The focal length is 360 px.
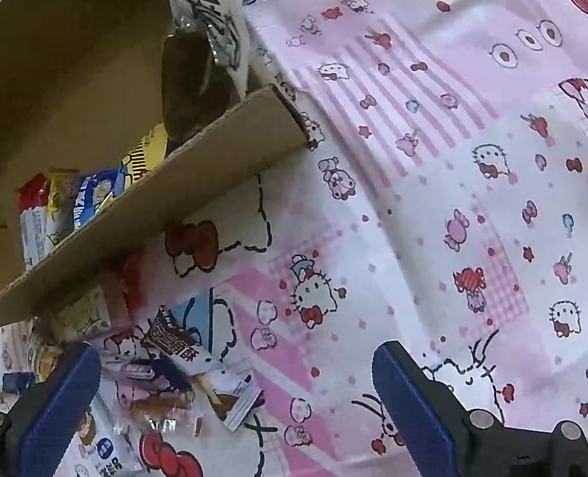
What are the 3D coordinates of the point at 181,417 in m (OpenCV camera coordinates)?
(-0.064, 0.108, 0.188)

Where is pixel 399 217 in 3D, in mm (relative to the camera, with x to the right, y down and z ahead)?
(52, -10, 172)

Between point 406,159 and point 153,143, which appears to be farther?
point 153,143

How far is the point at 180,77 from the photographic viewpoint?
0.144 metres

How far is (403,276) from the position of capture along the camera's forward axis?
168mm

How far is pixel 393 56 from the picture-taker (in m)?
0.190

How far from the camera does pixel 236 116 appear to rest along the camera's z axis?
0.118 metres

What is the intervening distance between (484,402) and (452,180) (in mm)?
106

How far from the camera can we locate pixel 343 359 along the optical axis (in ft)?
0.551

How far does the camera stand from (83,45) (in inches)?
8.84

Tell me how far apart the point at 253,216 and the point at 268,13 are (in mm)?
161

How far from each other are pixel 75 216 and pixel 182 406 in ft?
0.483

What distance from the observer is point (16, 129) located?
9.91 inches

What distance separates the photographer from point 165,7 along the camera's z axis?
8.62 inches

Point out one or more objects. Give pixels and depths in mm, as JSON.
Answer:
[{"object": "box", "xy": [76, 52], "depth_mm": 227}, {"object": "dark snack bag", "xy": [198, 75], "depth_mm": 139}]

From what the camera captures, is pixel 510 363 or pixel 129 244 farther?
pixel 129 244

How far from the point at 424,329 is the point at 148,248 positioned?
0.178 metres
